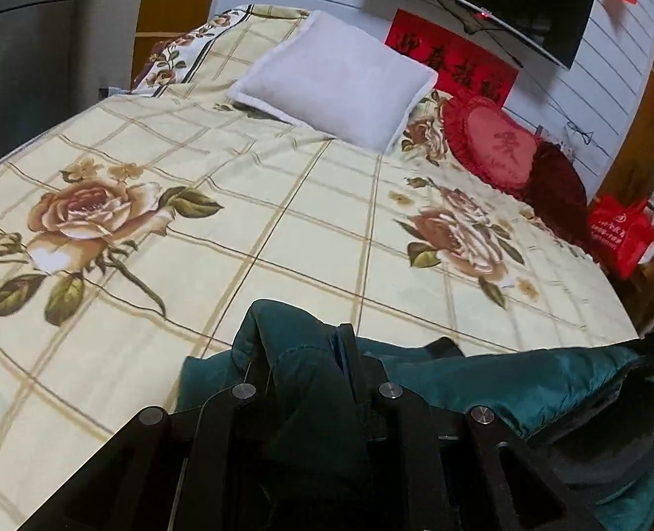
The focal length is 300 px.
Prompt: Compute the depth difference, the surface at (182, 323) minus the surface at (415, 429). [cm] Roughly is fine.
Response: 14

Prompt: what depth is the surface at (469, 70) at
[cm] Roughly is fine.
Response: 83

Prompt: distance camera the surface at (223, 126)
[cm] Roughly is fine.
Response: 49

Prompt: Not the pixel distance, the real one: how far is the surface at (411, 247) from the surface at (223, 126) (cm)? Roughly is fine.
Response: 39

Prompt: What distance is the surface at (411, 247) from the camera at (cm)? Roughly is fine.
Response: 38

